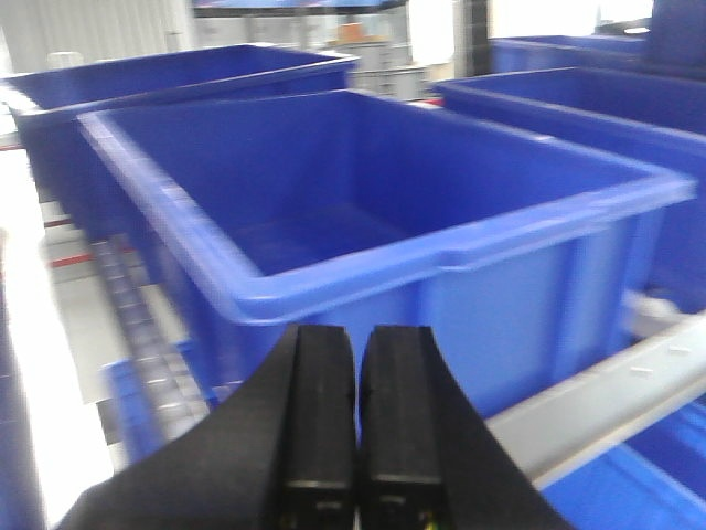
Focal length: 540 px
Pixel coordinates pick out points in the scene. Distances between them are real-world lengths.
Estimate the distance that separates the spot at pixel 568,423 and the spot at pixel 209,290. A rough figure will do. Approx. 296 millimetres.
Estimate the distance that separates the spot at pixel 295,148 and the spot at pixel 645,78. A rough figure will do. Approx. 539 millimetres.
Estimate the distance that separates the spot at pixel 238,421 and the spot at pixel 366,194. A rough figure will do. Approx. 683 millimetres.
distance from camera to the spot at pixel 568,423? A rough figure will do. Approx. 410 millimetres.
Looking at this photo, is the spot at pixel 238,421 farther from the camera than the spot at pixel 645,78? No.
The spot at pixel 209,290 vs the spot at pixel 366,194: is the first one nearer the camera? Yes.
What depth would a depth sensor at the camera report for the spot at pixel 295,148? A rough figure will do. Approx. 724 millimetres.
